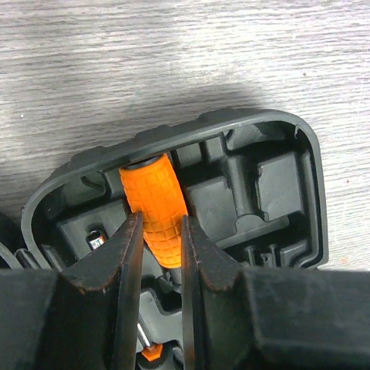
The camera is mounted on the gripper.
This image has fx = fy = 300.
The camera is separated from the open moulded tool case seen at x=294, y=193 by 6.4 inches.
The depth of the ribbed orange handle seen at x=152, y=196 is 5.5 inches.
The vector from the open moulded tool case seen at x=294, y=193 to the ribbed orange handle seen at x=152, y=196 has a length of 3.0 inches.
Of the two, point x=294, y=189 and point x=151, y=167, the one nearest the camera is point x=151, y=167.
The z-distance from the camera to point x=34, y=226 is 5.2 inches.
The additional distance from the camera to point x=19, y=177, beyond point x=105, y=339, is 3.5 inches.
